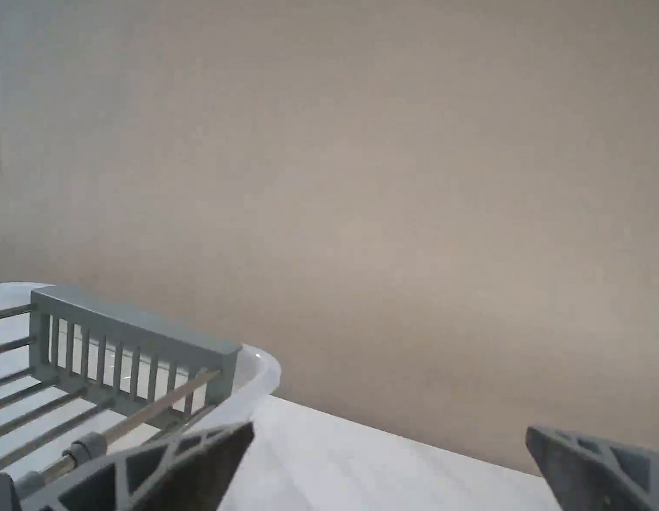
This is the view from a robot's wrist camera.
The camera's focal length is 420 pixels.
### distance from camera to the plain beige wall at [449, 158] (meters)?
0.928

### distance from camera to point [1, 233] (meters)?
1.285

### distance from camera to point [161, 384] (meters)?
0.386

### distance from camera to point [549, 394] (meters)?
0.887

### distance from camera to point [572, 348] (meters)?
0.868

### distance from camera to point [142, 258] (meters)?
1.152

